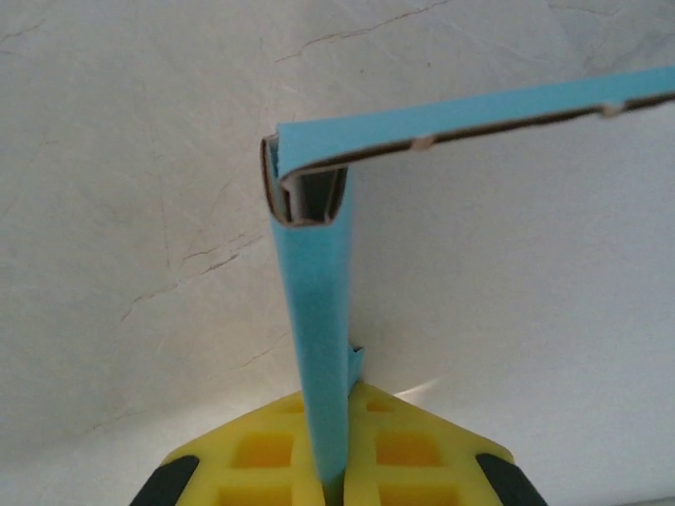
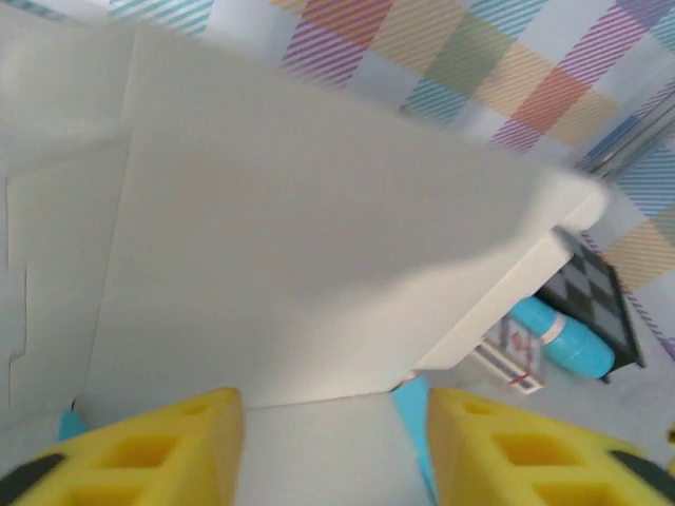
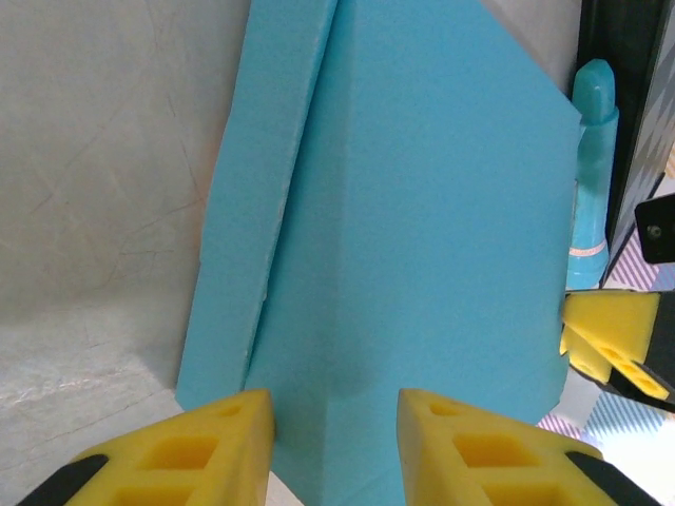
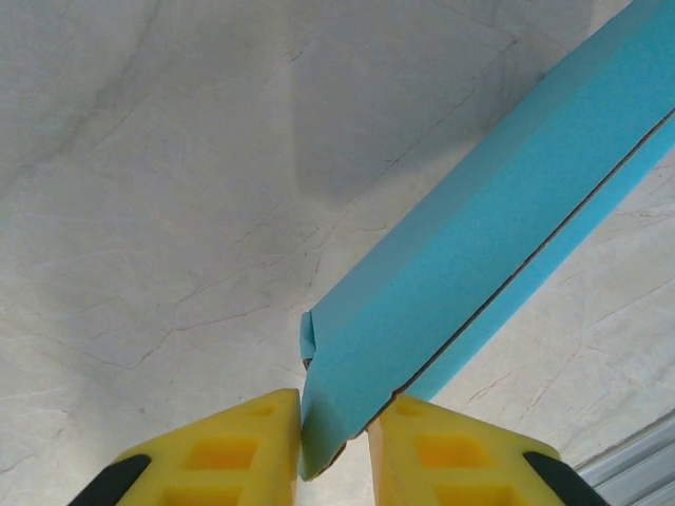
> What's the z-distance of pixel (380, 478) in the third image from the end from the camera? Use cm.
About 24.7 cm.
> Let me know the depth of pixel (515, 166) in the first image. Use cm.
Pixel (515, 166) in the first image sits about 13.0 cm away.
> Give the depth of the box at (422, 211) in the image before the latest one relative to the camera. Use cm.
I'd estimate 11.0 cm.
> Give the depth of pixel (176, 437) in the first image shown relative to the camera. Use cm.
I'd estimate 10.7 cm.
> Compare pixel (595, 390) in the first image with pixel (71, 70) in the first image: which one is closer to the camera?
Pixel (71, 70) in the first image, it seems.
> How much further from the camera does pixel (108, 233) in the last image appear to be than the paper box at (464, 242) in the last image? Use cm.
My estimate is 14.2 cm.
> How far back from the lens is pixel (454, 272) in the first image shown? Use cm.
Close to 12.7 cm.
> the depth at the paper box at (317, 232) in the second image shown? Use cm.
Around 14.9 cm.
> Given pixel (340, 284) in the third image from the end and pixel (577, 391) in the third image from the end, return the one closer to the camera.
I'd say pixel (340, 284) in the third image from the end.
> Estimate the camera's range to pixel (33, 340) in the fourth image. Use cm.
Roughly 23.9 cm from the viewpoint.
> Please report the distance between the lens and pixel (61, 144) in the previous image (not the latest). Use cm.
About 8.2 cm from the camera.
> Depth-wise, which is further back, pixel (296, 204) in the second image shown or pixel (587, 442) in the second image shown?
Probably pixel (296, 204) in the second image shown.
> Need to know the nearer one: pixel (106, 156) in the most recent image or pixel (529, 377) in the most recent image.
Closer: pixel (106, 156) in the most recent image
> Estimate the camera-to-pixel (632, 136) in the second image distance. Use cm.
It's 69.5 cm away.
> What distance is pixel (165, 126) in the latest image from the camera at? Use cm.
It's 22.6 cm away.
